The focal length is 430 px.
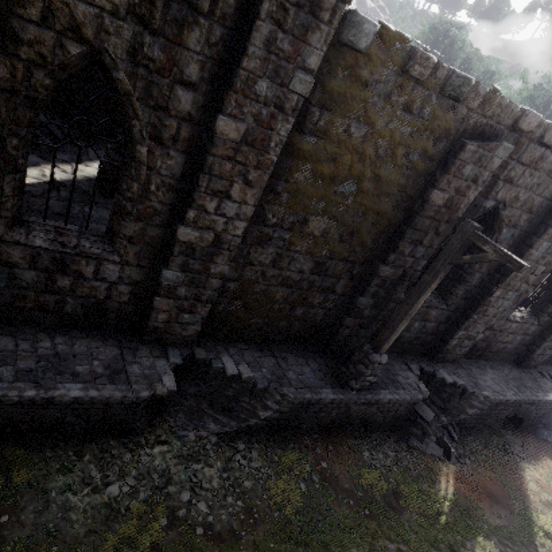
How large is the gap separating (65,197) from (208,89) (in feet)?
20.1

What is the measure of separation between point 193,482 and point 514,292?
36.9ft

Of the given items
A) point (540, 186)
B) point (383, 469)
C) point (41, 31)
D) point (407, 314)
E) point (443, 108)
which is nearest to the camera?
point (41, 31)

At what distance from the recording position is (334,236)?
398 inches

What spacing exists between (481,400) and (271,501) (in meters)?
8.81

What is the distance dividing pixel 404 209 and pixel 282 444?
20.3ft

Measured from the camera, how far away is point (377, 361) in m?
10.7

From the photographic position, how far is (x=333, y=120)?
8.38 meters

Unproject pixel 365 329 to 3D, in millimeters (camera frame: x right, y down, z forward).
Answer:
(2394, 1533, 12179)

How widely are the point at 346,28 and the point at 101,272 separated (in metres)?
5.87

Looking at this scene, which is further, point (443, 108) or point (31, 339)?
point (443, 108)

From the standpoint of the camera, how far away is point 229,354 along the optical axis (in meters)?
10.2

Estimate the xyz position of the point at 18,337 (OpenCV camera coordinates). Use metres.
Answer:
(-4.94, 1.18, 7.62)

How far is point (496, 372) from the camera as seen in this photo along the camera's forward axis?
16.5 meters

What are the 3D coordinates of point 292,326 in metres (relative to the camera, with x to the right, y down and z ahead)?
(0.39, 1.37, 11.33)

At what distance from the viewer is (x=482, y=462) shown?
1379cm

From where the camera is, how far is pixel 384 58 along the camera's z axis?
814 centimetres

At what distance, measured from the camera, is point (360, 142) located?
894cm

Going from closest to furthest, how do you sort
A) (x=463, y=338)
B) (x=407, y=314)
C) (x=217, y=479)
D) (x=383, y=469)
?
(x=217, y=479) < (x=407, y=314) < (x=383, y=469) < (x=463, y=338)

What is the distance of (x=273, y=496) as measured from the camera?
8.73m

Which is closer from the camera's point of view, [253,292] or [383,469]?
[253,292]

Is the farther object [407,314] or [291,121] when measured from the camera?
[407,314]

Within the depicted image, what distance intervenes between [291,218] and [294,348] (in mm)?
3990
